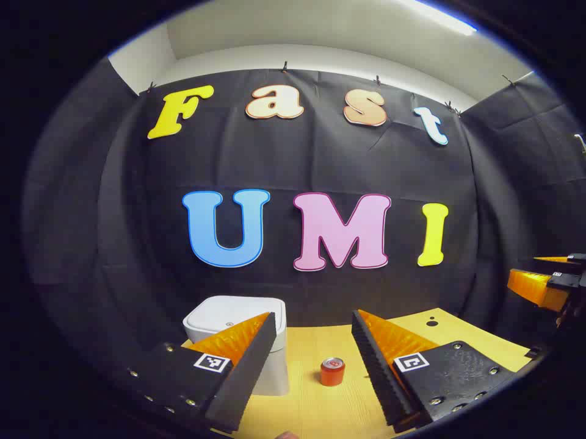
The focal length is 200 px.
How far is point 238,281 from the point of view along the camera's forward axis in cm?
68.4

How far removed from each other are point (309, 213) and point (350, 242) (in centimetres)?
19.2

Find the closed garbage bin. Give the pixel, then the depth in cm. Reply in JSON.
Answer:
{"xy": [236, 317], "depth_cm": 36.8}

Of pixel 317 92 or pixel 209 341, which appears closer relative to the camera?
pixel 209 341

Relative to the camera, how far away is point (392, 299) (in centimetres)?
67.4

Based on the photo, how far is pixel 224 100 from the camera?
678 mm

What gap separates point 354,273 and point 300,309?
270 mm

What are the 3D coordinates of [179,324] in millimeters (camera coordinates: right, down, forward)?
(-542, 533, 664)

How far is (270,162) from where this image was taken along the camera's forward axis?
0.68 m

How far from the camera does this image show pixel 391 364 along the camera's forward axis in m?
0.06

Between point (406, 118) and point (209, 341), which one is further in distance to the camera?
point (406, 118)

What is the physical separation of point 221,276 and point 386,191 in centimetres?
72.4

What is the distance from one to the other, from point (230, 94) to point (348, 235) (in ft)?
2.83

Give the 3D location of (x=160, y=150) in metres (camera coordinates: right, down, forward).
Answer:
(-0.592, -0.346, 0.664)

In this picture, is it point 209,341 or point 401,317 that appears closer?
point 209,341

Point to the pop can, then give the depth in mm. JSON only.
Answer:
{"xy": [332, 371], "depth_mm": 336}

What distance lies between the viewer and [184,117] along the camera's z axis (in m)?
0.66

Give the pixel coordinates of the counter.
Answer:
(312, 414)

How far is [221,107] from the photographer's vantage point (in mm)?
677

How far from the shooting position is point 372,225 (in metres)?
0.66
